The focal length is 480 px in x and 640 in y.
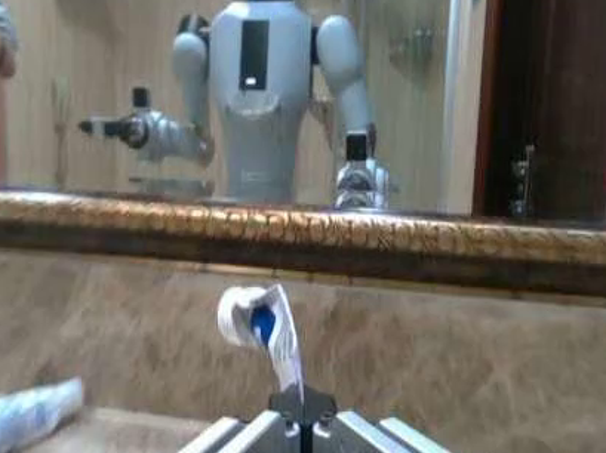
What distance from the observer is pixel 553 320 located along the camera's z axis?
0.455m

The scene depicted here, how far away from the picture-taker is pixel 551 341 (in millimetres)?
456

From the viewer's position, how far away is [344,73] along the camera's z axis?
46.14 inches

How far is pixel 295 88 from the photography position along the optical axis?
119.2 cm

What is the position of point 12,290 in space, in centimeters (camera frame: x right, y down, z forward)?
(-31.9, 5.3, 50.6)

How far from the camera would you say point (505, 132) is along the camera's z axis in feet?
4.276

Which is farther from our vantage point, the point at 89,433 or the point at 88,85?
the point at 88,85

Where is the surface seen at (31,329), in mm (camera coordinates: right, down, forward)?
(-299, 85, 508)

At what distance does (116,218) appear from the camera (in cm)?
47.5

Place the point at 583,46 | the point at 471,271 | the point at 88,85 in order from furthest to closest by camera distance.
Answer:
the point at 88,85, the point at 583,46, the point at 471,271

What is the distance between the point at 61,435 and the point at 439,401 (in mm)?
375

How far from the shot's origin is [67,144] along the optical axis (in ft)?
6.643

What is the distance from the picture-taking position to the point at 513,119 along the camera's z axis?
1298 millimetres

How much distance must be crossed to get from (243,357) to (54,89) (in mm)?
1833

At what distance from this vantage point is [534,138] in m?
1.267

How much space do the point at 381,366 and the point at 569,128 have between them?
2.938 ft

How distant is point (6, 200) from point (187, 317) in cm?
20.9

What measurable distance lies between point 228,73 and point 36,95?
108.4 cm

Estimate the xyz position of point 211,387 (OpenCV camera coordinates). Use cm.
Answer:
(-9.7, 12.6, 49.3)

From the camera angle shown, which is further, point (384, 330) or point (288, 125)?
point (288, 125)

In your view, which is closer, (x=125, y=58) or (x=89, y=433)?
(x=89, y=433)

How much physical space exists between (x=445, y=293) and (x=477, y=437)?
111mm

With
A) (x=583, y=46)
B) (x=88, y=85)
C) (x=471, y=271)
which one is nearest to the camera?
(x=471, y=271)
